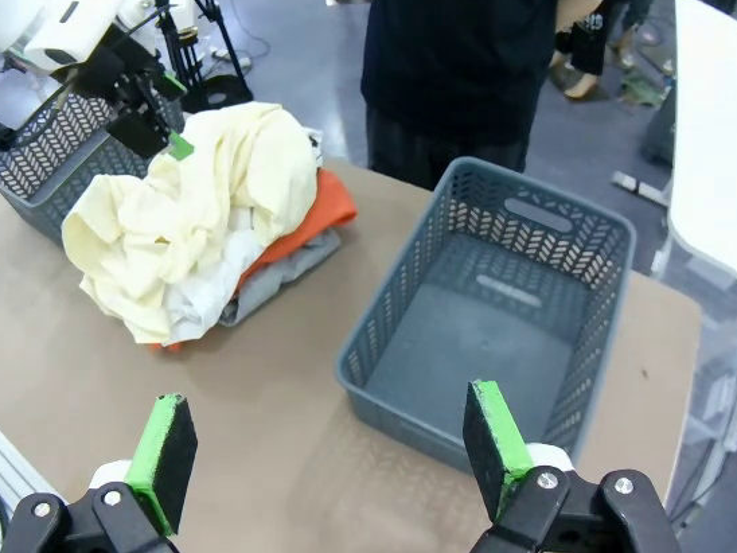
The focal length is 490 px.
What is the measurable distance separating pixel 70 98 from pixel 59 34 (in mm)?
524

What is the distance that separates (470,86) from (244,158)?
0.429 meters

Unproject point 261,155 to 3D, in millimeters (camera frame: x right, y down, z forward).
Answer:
(-115, -131, 511)

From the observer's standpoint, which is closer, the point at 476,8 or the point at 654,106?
the point at 476,8

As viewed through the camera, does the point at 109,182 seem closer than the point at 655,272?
Yes

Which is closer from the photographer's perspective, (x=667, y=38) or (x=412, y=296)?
(x=412, y=296)

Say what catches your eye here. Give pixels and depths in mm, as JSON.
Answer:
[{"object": "light grey garment", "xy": [270, 287], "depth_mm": 571}]

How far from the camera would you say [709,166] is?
2.396 feet

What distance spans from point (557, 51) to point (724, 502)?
84.62 inches

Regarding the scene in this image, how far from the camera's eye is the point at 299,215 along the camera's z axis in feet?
1.692

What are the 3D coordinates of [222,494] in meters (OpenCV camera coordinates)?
(-0.152, 0.230, 0.468)

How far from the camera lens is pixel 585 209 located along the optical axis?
1.670ft

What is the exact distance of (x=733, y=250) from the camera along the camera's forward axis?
0.629 metres

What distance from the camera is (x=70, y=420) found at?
50.6 centimetres

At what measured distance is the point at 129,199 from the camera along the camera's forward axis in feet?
1.642

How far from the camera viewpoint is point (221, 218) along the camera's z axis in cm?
48.1

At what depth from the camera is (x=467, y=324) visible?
0.567 metres

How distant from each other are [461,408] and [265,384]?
0.218m
